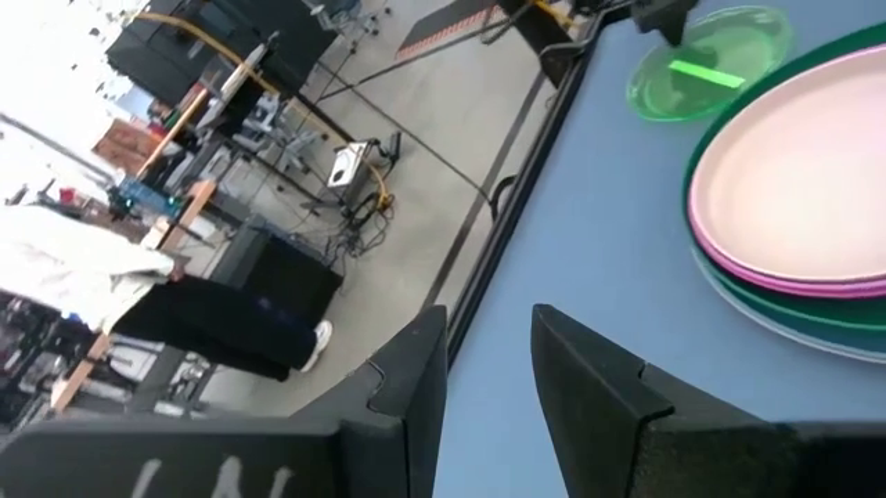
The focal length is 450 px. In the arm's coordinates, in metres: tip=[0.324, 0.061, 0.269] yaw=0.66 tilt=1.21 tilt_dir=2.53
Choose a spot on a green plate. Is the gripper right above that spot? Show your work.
Green plate: at (850, 313)
Where the gripper would land: below the picture
Offset right in the picture ≈ 0.108 m
Offset up in the picture ≈ 0.097 m
Picture right, in the arm's axes = (cos(yaw), sin(yaw)) = (cos(0.66), sin(0.66)) = (0.790, 0.613)
Picture up, in the arm's axes = (-sin(yaw), cos(yaw)) = (-0.613, 0.790)
Move = offset right * picture right + offset up * picture up = 0.108 * (0.790, 0.613) + 0.097 * (-0.613, 0.790) = (0.026, 0.143) m
Target = tip + move = (0.324, 0.061) + (0.026, 0.143) = (0.350, 0.204) m
Length of the move = sqrt(0.026^2 + 0.143^2) = 0.145 m
Lined up (within 0.02 m)? 0.145 >= 0.02, so no
